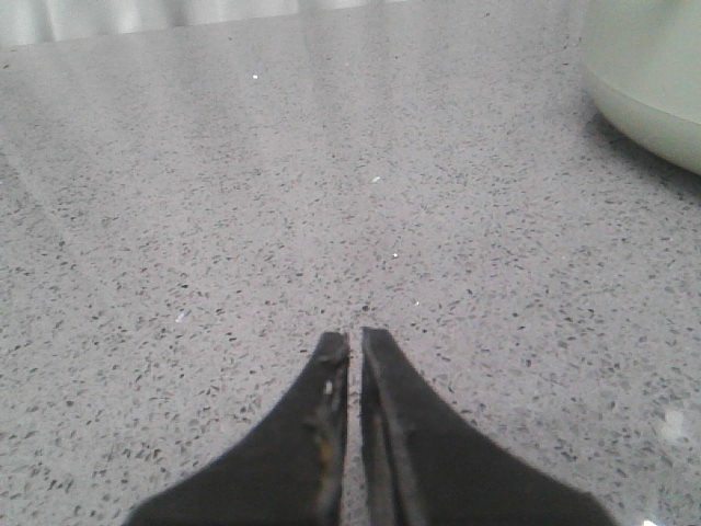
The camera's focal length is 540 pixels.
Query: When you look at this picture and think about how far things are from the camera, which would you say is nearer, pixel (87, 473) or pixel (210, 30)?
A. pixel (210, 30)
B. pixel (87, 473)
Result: B. pixel (87, 473)
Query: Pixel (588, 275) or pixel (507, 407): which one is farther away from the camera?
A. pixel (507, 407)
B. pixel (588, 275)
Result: B. pixel (588, 275)
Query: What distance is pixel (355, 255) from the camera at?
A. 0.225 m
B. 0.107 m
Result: A. 0.225 m
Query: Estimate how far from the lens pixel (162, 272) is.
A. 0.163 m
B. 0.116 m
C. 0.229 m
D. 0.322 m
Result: C. 0.229 m
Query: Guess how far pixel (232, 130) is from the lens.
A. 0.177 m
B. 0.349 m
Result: B. 0.349 m
